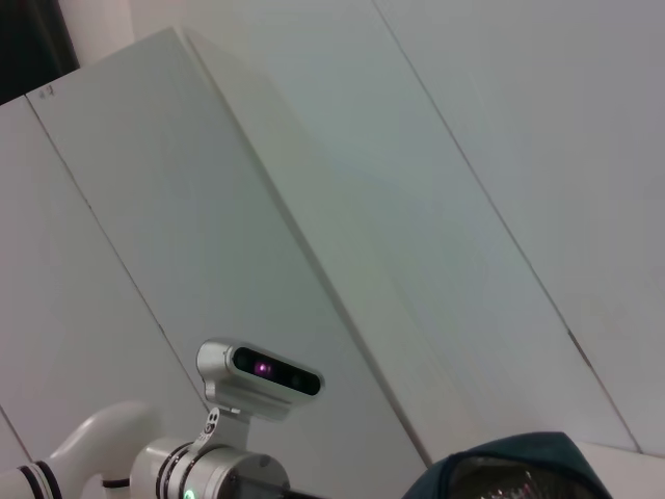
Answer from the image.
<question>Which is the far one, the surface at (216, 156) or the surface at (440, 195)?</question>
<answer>The surface at (216, 156), it's more distant.</answer>
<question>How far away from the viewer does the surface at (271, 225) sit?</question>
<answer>The surface at (271, 225) sits about 1.46 m away.</answer>
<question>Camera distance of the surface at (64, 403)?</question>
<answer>It's about 1.39 m away.</answer>
